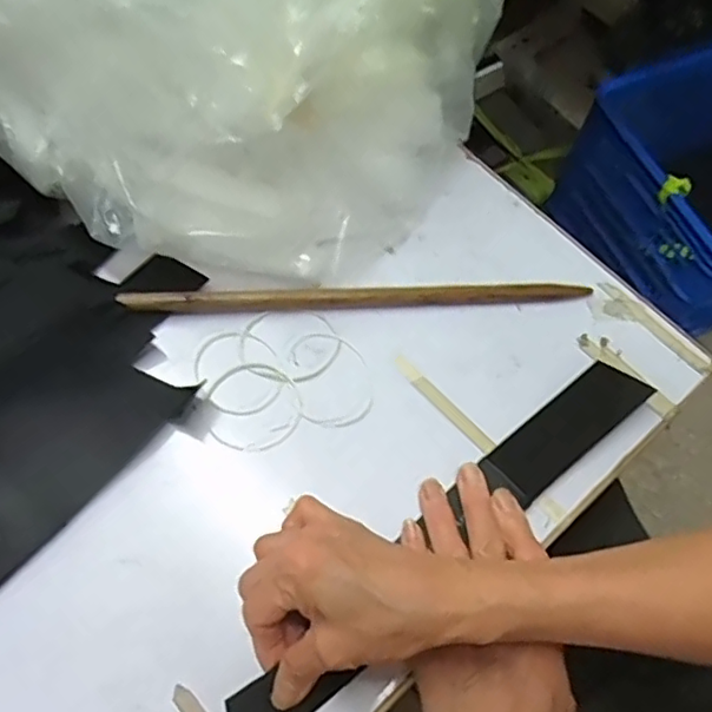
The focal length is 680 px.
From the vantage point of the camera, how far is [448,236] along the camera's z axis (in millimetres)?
493

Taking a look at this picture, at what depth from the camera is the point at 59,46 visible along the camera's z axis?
395mm

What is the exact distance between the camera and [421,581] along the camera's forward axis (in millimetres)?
319

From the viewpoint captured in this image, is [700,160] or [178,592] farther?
[700,160]

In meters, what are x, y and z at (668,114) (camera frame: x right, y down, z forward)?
(0.722, -0.556, 1.570)

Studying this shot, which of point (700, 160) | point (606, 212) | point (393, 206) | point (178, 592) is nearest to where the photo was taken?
point (178, 592)

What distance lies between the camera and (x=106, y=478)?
40.8cm

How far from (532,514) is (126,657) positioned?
9.54 inches

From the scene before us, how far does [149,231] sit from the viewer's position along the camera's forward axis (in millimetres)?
447

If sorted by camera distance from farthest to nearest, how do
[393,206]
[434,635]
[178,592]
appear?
[393,206], [178,592], [434,635]

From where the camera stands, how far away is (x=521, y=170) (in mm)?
1385

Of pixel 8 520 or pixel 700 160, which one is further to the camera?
pixel 700 160

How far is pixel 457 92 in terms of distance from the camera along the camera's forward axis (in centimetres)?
48.0

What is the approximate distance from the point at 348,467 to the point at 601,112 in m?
1.02

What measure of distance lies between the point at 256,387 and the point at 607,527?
0.970ft

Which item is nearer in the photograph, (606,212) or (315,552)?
(315,552)

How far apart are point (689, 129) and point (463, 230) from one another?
53.12 inches

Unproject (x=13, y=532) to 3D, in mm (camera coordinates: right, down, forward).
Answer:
(-195, 100, 387)

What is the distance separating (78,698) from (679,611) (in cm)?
30.2

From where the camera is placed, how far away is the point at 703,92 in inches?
58.17

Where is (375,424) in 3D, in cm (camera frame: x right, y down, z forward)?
(1.2, 4.4, 43.2)

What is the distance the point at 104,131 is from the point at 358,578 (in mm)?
307

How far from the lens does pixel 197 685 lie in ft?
1.19
